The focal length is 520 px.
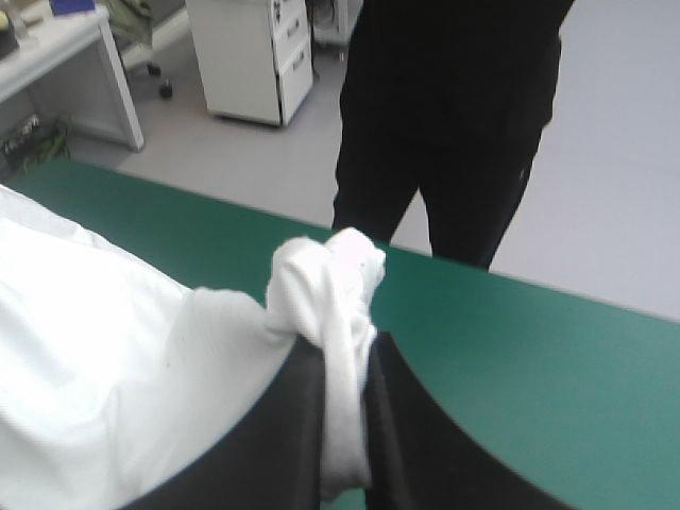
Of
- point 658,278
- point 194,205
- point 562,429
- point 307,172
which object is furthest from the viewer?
point 307,172

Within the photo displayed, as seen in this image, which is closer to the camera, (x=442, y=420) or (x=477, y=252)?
(x=442, y=420)

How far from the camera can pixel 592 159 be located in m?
1.954

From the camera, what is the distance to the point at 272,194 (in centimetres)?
192.5

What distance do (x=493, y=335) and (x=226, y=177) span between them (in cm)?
149.2

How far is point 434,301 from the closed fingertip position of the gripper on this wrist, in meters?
0.633

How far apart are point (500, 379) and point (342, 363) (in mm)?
605

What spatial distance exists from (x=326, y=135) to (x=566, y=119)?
98.2 cm

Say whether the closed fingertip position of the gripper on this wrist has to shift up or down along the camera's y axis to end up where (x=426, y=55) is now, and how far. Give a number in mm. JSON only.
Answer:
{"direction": "up", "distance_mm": 259}

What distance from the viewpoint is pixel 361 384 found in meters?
0.102

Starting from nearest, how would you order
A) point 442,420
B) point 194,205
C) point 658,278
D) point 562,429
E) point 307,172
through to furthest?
point 442,420 → point 562,429 → point 194,205 → point 658,278 → point 307,172

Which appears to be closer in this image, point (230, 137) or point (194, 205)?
point (194, 205)

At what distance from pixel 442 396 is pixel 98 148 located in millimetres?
1986

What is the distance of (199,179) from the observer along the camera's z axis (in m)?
2.009

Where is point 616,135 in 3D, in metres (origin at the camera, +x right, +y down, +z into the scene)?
(1.083, -0.369, 2.064)

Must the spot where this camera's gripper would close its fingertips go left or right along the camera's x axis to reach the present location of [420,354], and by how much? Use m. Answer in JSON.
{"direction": "right", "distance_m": 0.104}

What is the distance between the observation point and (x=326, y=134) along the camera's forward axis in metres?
2.192

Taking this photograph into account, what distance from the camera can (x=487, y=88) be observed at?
0.706m

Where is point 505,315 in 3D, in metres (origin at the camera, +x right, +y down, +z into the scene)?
(0.227, 0.116, 0.718)

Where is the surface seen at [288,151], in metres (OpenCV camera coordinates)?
(-0.202, -0.318, 2.114)

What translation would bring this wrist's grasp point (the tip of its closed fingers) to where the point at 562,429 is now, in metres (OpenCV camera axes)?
(0.255, 0.196, 0.484)

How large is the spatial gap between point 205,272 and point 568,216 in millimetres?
1358

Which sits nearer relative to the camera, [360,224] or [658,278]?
[360,224]

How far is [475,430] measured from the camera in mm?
608

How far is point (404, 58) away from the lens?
70.6 cm

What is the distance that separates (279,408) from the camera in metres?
0.085

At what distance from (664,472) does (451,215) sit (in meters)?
0.534
